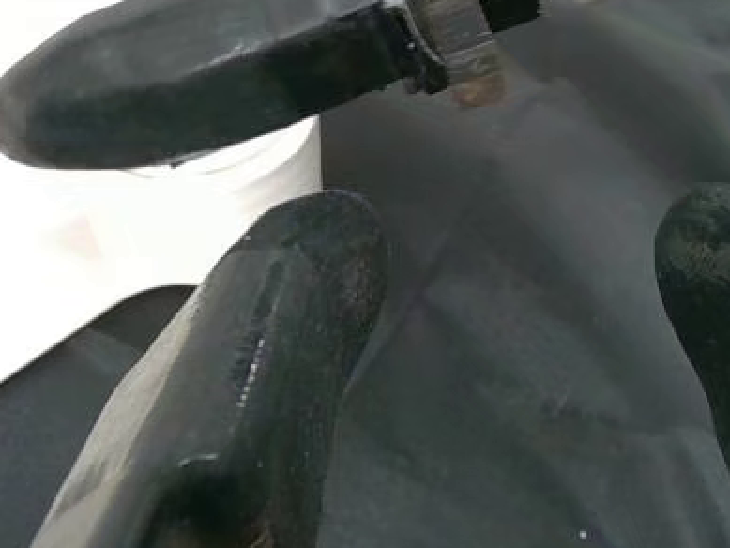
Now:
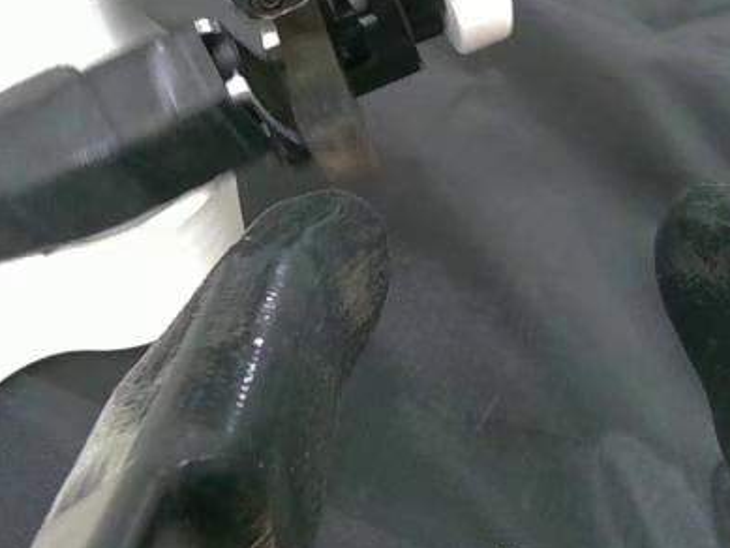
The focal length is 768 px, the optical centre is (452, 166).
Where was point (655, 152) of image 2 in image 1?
[722, 163]
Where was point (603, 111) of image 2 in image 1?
[670, 122]
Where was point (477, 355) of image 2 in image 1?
[552, 346]
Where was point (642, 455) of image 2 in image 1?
[713, 448]
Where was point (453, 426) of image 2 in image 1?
[529, 412]
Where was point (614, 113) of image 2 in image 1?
[681, 124]
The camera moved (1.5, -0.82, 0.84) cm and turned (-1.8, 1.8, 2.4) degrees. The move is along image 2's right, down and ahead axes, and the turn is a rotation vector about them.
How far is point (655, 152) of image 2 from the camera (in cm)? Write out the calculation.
Same point in image 1: (722, 163)
Lens distortion: small
With the camera's turn undone = (722, 163) rotated by (1.8, -1.8, -2.4) degrees = (695, 128)
Shift in x = 695 - 655 = 40 px
Pixels from centre = 695 - 452 = 243 px
Depth = (focal length × move right - pixels from centre × move ahead) / shift = (768 × 1.5 - 243 × 0.84) / 40 = (1152 - 204.12) / 40 = 947.88 / 40 = 23.7 cm
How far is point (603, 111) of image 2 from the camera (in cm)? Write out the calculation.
Same point in image 1: (670, 122)
Lens distortion: small
With the camera's turn undone = (670, 122) rotated by (1.8, -1.8, -2.4) degrees = (642, 90)
Shift in x = 642 - 603 = 39 px
Pixels from centre = 642 - 452 = 190 px
Depth = (focal length × move right - pixels from centre × move ahead) / shift = (768 × 1.5 - 190 × 0.84) / 39 = (1152 - 159.6) / 39 = 992.4 / 39 = 25.4 cm
